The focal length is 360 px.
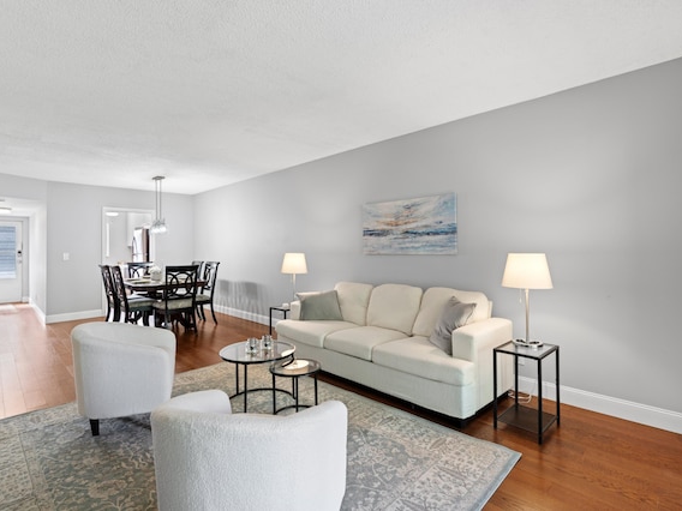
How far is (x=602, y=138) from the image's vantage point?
280cm

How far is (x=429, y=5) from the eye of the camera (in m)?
1.91

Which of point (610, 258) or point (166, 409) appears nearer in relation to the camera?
point (166, 409)

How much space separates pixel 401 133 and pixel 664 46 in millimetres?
2159

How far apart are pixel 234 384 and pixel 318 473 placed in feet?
7.56

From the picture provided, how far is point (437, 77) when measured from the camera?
2721mm

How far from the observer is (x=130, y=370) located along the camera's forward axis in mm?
2424

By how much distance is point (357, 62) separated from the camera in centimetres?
249

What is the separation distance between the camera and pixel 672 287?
2553mm

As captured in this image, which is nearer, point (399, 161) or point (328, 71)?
point (328, 71)

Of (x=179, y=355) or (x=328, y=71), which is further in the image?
(x=179, y=355)

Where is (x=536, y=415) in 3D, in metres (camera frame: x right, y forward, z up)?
(1.46, 2.76, -1.20)

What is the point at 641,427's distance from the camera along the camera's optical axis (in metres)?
2.61

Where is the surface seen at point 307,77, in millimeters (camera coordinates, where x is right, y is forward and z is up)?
(-248, 2681, 1317)

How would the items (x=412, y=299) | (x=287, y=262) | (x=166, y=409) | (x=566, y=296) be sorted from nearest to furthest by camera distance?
(x=166, y=409), (x=566, y=296), (x=412, y=299), (x=287, y=262)

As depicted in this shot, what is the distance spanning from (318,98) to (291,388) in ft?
8.41

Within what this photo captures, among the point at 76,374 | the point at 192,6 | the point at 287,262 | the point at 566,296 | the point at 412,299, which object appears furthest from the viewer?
the point at 287,262

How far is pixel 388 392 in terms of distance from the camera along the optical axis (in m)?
3.01

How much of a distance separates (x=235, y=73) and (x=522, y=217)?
102 inches

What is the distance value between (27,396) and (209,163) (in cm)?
342

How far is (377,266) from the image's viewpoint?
4346mm

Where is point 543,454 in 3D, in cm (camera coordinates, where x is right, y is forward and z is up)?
(126, 229, -124)

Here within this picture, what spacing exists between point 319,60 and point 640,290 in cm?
279
